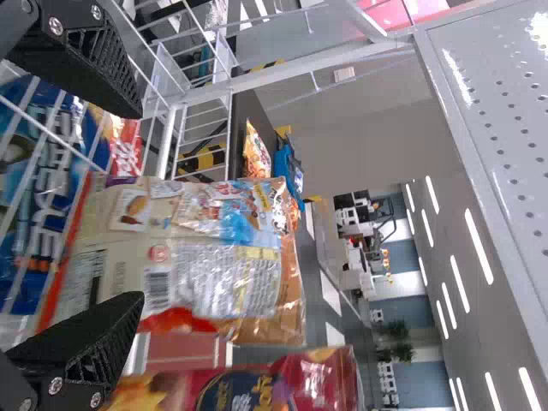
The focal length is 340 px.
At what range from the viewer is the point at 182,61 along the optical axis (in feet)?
8.258

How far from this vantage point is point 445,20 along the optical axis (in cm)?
39.6

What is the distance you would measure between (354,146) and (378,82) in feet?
1.261

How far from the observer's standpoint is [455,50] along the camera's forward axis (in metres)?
0.370

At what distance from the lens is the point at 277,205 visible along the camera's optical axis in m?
0.321

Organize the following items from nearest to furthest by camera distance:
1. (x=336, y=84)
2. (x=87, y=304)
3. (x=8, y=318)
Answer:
(x=87, y=304)
(x=8, y=318)
(x=336, y=84)

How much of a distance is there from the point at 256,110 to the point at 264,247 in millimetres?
1373

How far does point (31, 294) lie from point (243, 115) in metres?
1.134

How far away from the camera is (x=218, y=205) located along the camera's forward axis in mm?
292

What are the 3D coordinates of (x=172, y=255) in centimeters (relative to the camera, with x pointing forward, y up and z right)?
(25.5, -3.9, -7.9)

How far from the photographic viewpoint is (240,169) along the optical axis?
3.954 feet

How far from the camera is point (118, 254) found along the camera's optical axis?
252 millimetres

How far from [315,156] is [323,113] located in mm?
299

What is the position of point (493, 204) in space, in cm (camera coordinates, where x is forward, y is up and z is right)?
(27.9, -0.1, 18.0)

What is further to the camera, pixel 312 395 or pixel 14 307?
pixel 14 307

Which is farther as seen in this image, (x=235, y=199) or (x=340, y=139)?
(x=340, y=139)

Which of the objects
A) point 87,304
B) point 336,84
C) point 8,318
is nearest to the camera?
point 87,304

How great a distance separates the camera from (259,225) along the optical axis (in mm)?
295

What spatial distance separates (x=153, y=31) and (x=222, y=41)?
1.684 ft

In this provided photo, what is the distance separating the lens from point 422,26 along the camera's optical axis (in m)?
0.407

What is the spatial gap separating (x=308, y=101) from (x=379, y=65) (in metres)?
0.441

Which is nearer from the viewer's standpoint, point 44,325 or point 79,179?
point 44,325

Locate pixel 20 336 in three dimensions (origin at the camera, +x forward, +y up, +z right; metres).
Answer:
(0.300, -0.119, -0.231)
